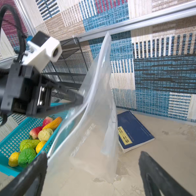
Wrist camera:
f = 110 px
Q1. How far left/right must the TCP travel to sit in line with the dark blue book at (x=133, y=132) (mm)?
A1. 172 millimetres to the right to line up with the dark blue book at (x=133, y=132).

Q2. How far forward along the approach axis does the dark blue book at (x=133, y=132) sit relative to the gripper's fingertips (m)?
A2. Around 0.284 metres forward.

